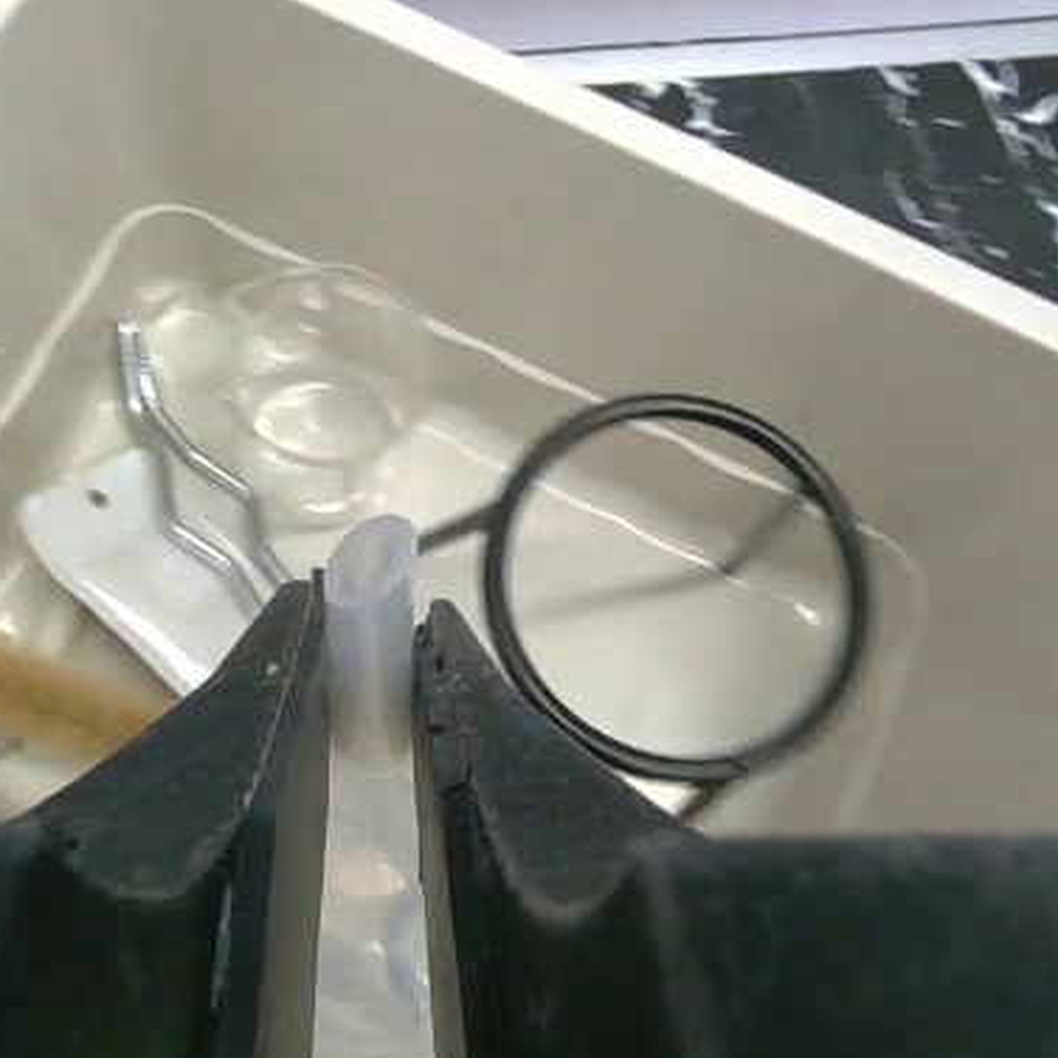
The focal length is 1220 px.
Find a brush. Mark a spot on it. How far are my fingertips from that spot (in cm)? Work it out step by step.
Where the fingertips would meet: at (369, 624), depth: about 14.9 cm
Brush: at (9, 690), depth: about 33.2 cm
Forward = object depth - fingertip depth = 33.2 - 14.9 = 18.3 cm
Right of the fingertips: about -10.1 cm
Down from the fingertips: about 4.0 cm
Straight-line distance = sqrt(forward^2 + right^2 + down^2) = sqrt(18.3^2 + (-10.1)^2 + 4.0^2) = 21.3 cm
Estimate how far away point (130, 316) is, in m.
0.382
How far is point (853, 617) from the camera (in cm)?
24.9
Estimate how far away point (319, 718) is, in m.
0.125
